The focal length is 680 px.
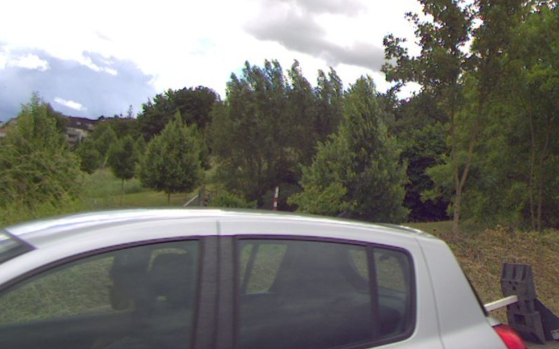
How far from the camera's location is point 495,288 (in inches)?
126

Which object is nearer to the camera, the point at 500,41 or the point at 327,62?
the point at 500,41

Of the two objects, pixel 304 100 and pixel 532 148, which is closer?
pixel 532 148

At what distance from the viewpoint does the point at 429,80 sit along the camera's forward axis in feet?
39.1

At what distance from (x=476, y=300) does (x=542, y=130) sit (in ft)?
55.1

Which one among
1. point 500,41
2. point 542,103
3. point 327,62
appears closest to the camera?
point 500,41

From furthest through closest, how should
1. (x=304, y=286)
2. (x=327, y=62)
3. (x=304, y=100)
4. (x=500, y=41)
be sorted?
(x=327, y=62) → (x=304, y=100) → (x=500, y=41) → (x=304, y=286)

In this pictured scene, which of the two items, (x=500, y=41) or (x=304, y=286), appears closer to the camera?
(x=304, y=286)

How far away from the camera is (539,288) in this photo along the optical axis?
2927mm

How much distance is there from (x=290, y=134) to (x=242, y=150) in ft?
16.3

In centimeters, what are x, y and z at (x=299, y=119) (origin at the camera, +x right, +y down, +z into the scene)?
(210, -513, 6726)

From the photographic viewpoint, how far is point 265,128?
6363cm

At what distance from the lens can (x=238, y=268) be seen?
7.95 feet

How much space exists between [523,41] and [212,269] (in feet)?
32.3

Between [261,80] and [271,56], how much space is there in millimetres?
2508

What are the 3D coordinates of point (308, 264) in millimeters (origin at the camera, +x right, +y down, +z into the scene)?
(126, 359, 2839)

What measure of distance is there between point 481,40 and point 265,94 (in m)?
56.0

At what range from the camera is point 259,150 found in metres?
63.3

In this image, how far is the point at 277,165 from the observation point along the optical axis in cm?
6955

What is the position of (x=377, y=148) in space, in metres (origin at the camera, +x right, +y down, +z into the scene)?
(3.91, -0.98, 26.93)

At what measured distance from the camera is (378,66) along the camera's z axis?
1238 centimetres

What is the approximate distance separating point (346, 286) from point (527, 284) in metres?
0.80

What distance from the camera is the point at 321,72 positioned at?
6421 cm
